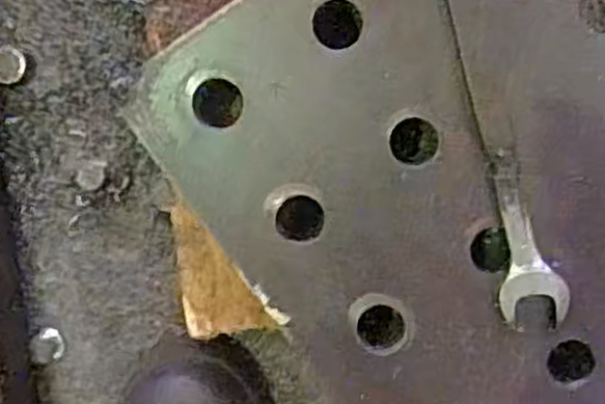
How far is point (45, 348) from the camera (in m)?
0.518
